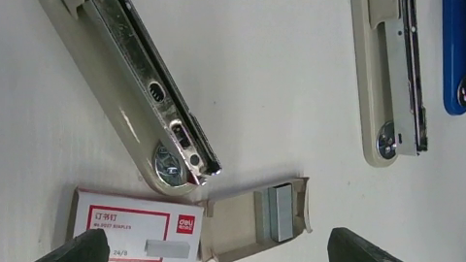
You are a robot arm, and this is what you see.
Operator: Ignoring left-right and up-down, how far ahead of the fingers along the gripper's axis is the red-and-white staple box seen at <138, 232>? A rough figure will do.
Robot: 0.04 metres
